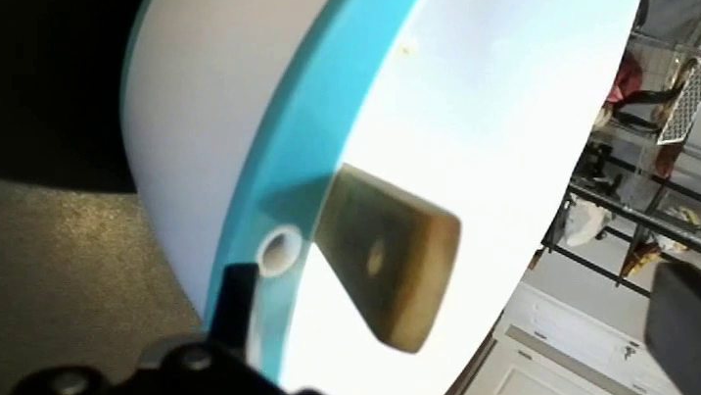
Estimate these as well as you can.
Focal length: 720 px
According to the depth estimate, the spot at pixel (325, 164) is 17.3cm from the camera.
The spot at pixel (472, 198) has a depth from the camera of 43.3cm.
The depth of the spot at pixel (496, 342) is 458.6cm.
